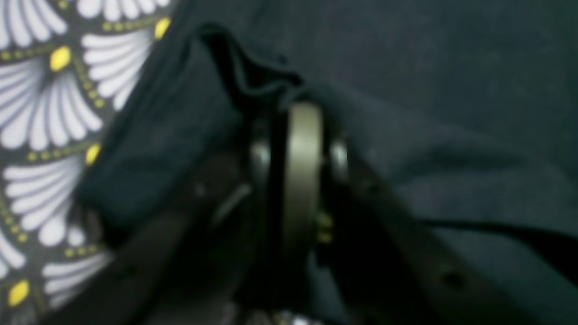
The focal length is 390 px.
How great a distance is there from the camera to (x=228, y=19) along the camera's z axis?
0.12 meters

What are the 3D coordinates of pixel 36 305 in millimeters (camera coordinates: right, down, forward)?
(-66, 37, 101)

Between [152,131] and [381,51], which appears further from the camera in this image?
[381,51]

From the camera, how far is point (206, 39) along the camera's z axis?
114 mm

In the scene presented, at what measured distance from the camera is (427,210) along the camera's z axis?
12.9 centimetres

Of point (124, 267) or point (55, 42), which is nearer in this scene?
point (124, 267)

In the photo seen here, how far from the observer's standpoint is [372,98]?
5.17 inches

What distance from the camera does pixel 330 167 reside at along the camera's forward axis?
9.5cm

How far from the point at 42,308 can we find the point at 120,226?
29 millimetres

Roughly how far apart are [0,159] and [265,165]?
6.8 centimetres

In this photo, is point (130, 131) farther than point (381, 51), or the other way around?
point (381, 51)

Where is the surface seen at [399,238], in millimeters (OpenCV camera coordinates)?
(20, 14, 71)

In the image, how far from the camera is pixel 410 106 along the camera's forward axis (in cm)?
13.9

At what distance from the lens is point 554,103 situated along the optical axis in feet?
0.53

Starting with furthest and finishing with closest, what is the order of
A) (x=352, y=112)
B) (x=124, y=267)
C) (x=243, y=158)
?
1. (x=352, y=112)
2. (x=243, y=158)
3. (x=124, y=267)

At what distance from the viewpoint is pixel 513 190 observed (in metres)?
0.14

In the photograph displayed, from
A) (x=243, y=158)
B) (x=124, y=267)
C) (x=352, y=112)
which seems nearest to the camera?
(x=124, y=267)

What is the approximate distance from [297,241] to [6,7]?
0.10 metres

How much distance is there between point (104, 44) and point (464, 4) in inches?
5.02

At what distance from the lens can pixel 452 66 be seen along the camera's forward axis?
146mm

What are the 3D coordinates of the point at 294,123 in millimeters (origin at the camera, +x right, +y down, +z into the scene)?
(1, -10, 98)

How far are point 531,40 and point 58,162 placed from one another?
17.5 cm

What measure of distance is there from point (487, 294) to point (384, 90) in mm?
89
